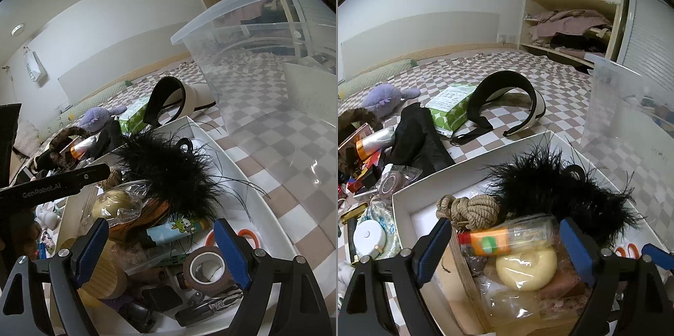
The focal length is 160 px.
Q1. Estimate the camera's range to the white box at pixel (264,206). (in centimeters) Answer in JSON.
A1. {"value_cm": 12.0}

Q2. Is the blue lighter at pixel (175,230) in excess of 8 cm from the lens? Answer in JSON.
A2. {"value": true}

Q3. I'd like the distance from the camera to the tape roll at pixel (208,269). (in centimeters) Answer in JSON.
A3. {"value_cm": 11.3}

Q4. Work out how far point (155,151) is from the camera's viewpoint. (in centimeters) Answer in JSON.
A4. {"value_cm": 20.0}

